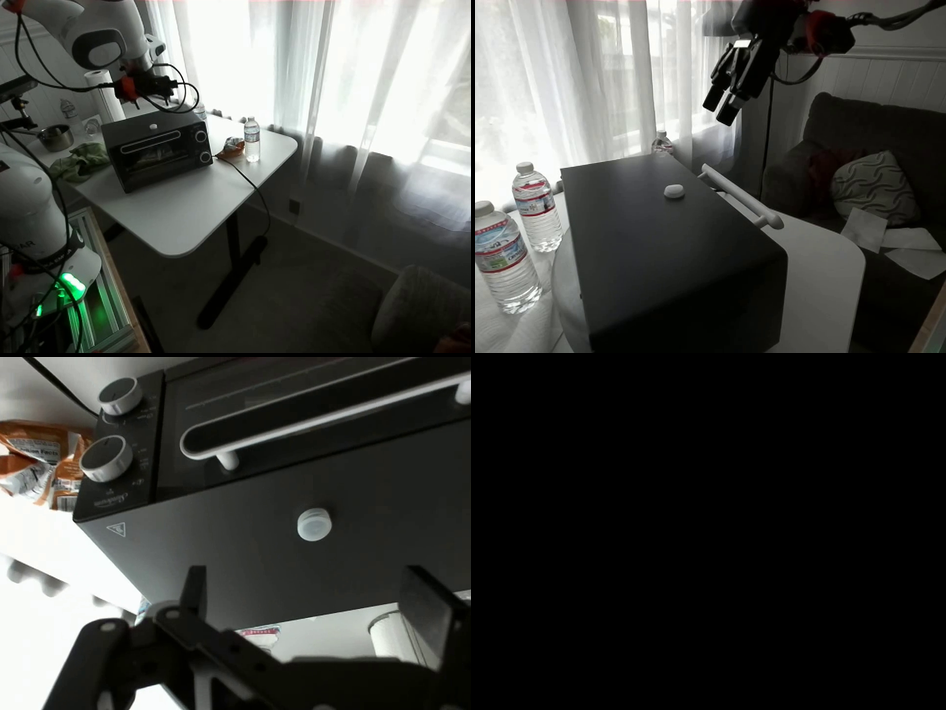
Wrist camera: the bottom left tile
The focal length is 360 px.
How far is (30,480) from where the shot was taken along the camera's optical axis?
453mm

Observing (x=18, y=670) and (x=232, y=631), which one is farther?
(x=18, y=670)

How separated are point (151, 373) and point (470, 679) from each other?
382mm

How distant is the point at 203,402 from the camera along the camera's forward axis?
1.071ft

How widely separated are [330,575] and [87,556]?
451 millimetres

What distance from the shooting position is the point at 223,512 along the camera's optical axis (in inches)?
10.97

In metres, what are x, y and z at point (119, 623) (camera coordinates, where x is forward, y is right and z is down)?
(0.109, -0.035, 0.027)

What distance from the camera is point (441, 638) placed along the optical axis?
0.415 ft

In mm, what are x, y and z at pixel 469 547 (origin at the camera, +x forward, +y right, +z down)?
(308, 200, 12)

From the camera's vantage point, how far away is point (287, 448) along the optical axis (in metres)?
0.260

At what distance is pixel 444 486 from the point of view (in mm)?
262

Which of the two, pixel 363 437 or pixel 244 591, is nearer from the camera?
pixel 363 437

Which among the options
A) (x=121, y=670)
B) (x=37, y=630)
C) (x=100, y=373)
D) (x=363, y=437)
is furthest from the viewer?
(x=37, y=630)

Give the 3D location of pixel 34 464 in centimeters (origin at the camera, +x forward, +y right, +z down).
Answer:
(44.3, -24.6, -8.5)

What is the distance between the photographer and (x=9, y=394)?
41.3 cm

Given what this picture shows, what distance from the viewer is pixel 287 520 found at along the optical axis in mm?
285

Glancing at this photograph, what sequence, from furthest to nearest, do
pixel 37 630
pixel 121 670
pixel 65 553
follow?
pixel 37 630 → pixel 65 553 → pixel 121 670

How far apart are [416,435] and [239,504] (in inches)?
5.06

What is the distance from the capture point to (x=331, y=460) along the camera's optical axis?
0.247 meters

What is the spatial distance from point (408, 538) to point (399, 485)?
6.0 cm

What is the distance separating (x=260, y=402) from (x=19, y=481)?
1.075 feet

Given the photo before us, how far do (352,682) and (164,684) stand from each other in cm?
6.0

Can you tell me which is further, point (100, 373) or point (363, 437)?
point (100, 373)
